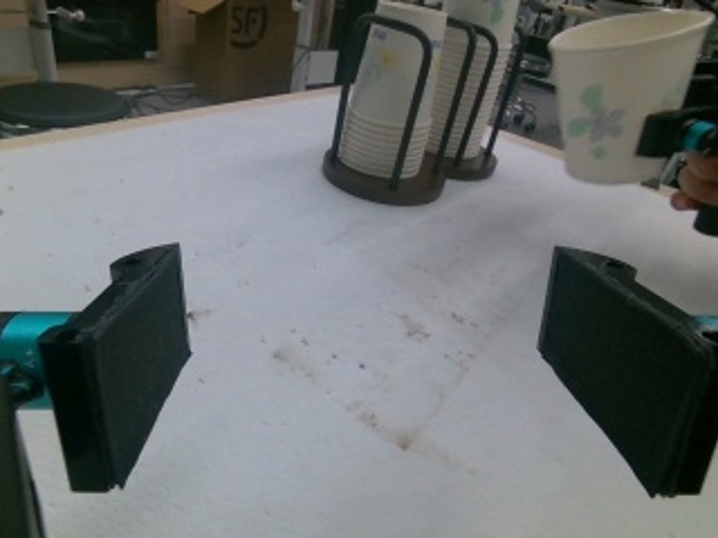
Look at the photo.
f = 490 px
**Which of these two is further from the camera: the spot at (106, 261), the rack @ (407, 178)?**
the rack @ (407, 178)

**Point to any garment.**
garment not found

